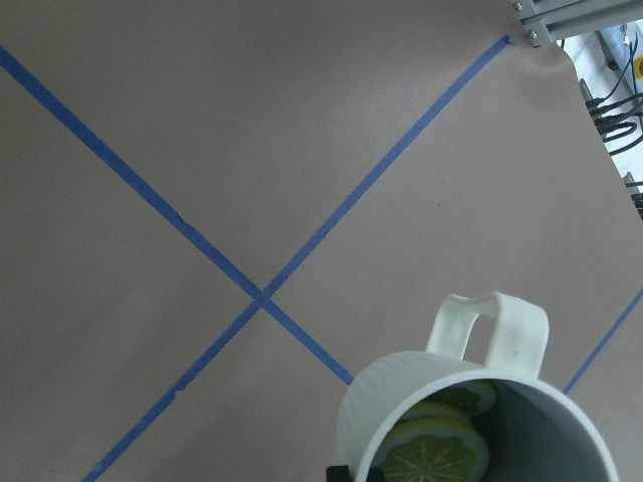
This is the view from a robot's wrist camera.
When the surface at x=238, y=333 and the surface at x=38, y=365 are compared by distance to the camera, the closer is the surface at x=38, y=365.
When the surface at x=300, y=96 and the surface at x=474, y=276 are compared by distance to the camera, the closer is the surface at x=300, y=96.
When the surface at x=544, y=403 and the surface at x=14, y=415 are compared by distance to the camera, the closer is the surface at x=544, y=403.
The distance separating the surface at x=14, y=415 and the surface at x=544, y=403 is roughly 351 mm.
